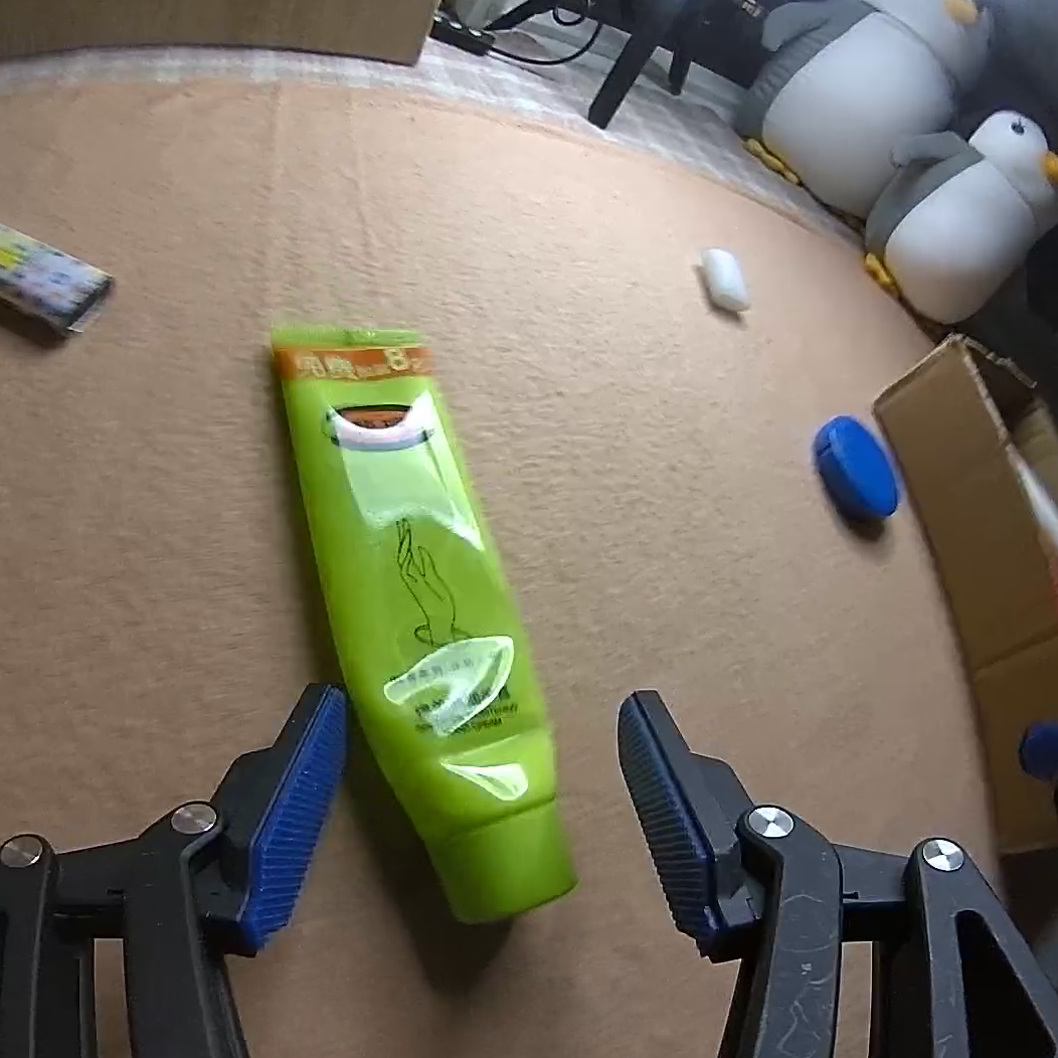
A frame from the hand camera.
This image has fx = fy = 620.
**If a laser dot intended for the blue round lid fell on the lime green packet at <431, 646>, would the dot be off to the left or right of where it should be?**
left

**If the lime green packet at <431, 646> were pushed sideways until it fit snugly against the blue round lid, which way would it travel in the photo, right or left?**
right

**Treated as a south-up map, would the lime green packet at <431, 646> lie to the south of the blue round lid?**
no

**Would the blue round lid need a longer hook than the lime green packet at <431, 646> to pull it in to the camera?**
yes

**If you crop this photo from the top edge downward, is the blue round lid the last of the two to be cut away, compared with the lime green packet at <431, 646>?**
no

